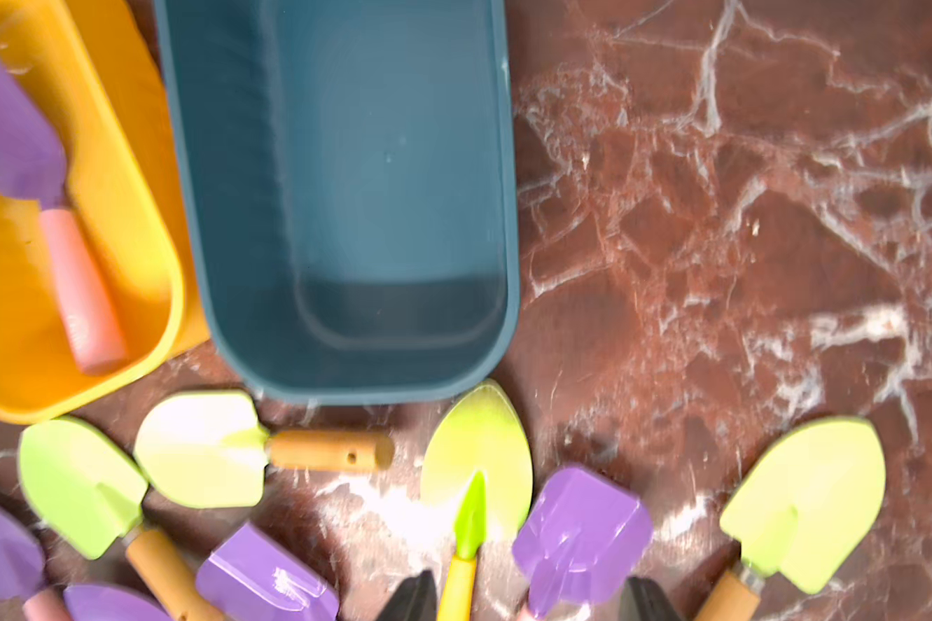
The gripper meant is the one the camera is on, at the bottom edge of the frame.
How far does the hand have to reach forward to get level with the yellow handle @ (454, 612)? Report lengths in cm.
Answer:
13 centimetres
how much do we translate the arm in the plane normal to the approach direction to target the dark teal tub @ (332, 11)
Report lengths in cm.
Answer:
left 11 centimetres and up 12 centimetres
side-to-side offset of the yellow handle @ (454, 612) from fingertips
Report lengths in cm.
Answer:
left 5 centimetres
